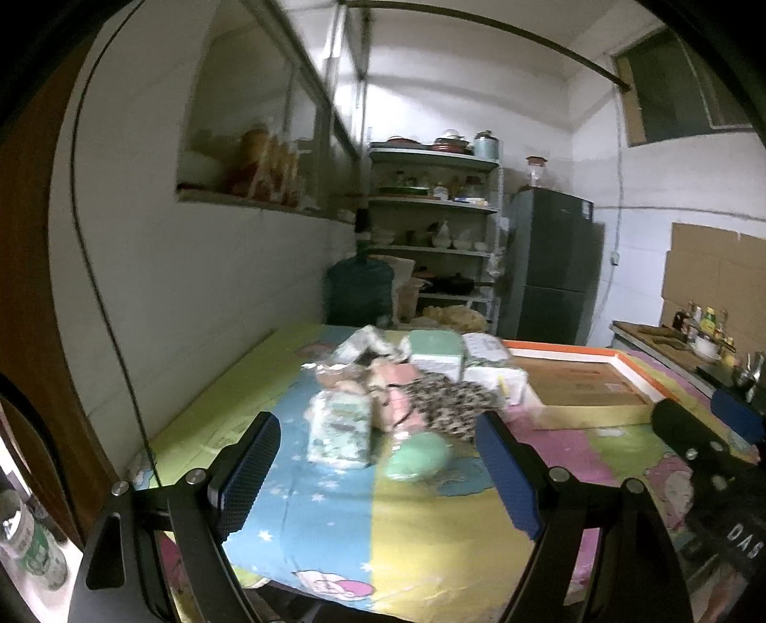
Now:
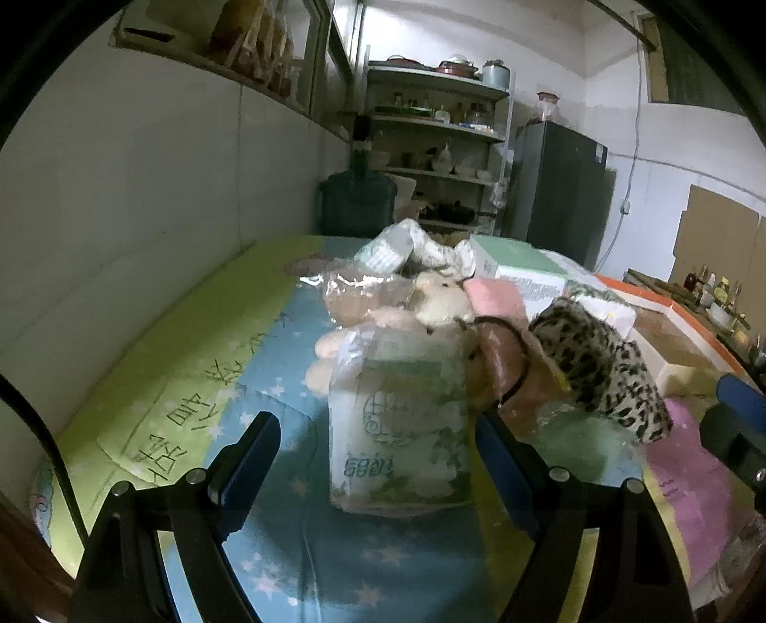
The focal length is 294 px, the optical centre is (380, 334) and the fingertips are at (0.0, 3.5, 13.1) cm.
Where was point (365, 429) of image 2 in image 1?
[322, 428]
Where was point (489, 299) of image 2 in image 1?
[394, 375]
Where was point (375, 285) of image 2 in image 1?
[340, 369]
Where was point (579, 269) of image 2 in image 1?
[489, 346]
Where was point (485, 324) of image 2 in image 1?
[391, 387]
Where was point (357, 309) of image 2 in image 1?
[332, 381]
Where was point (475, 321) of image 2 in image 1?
[387, 386]
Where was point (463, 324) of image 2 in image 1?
[381, 388]
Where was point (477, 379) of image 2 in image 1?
[386, 415]
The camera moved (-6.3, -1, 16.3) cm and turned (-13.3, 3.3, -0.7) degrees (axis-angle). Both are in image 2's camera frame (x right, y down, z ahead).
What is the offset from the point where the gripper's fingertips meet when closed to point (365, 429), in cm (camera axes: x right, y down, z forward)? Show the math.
Match in image 1: (322, 428)
Lens distortion: too large to triangulate
Estimated depth ≈ 10.4 cm
Right of the camera = (x - centre x) * depth / focal length = (365 - 380) * 10.4 / 294 = -0.5 cm
Down from the camera = (y - centre y) * depth / focal length = (429 - 334) * 10.4 / 294 = 3.4 cm
From the fingertips = (right, down, depth) - fingertips = (-0.5, 3.4, 10.4) - (0.0, 3.5, 13.1) = (-0.5, -0.1, -2.7) cm
Between the fingers? maybe
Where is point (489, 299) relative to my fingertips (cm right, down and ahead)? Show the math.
Match in image 1: (394, 375)
Lens distortion: small
Without the rotation = (394, 375) rotated by (13.3, -3.3, 0.7) degrees = (377, 306)
Disparity in x = 377 - 489 = -112 px
Pixels from centre = 377 - 380 = -3 px
Depth = (focal length * move right - pixels from centre * move ahead) / disparity = (294 * (-6.3) - (-3) * 16.3) / (-112) = (-1852.2 - (-48.9)) / (-112) = -1803.3 / (-112) = 16.1 cm
Right of the camera ≈ 6.3 cm
Down from the camera ≈ -2.0 cm
From the fingertips = (right, down, depth) - fingertips = (6.3, -2.0, 16.1) - (0.0, 3.5, 13.1) = (6.3, -5.5, 3.0) cm
Between the fingers? no
